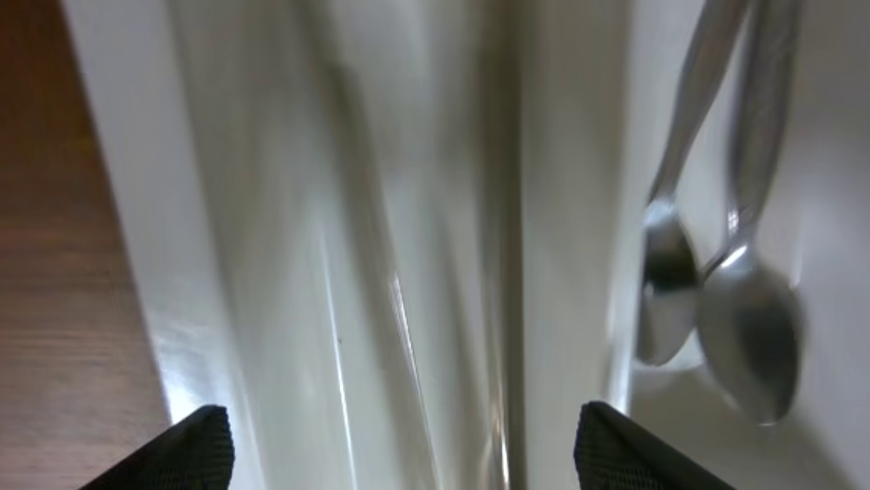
The thin metal utensil at [339, 91] is located 8.5 centimeters from the end effector's fingertips.
The left-right offset of the spoon at [748, 305] with respect to the end effector is 9.6 centimeters right.
The spoon at [748, 305] appears at a camera distance of 14.0 centimeters.
